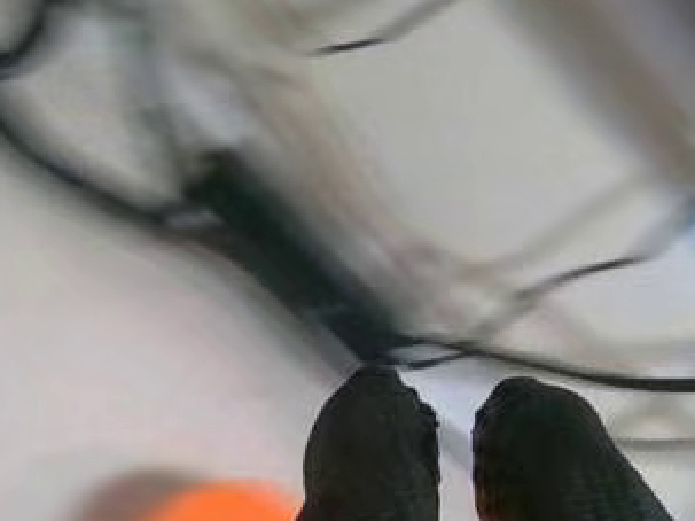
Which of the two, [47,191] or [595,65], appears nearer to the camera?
[47,191]

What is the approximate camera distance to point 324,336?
449 millimetres

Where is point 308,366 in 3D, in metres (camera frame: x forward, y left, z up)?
(0.423, 0.018, -0.049)

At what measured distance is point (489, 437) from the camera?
87 mm

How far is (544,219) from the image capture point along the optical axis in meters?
0.50

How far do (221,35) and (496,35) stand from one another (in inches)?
5.63

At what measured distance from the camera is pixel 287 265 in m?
0.44

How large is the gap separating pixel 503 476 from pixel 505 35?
17.35 inches

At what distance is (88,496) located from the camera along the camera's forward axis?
21.6 cm

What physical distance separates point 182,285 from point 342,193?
14.6 centimetres

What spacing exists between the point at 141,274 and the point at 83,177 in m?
0.04

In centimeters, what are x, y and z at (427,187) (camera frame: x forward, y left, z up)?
(50.8, -4.3, 3.8)

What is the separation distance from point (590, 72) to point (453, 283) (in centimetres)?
13.1

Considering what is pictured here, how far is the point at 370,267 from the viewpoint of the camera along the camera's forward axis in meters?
0.48

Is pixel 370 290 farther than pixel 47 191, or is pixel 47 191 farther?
pixel 370 290

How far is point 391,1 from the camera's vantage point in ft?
1.63

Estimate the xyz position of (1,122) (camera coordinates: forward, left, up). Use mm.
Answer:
(322, 116, 45)

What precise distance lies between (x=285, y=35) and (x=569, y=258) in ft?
0.63

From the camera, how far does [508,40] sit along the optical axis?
19.44 inches

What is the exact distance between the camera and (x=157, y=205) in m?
0.39
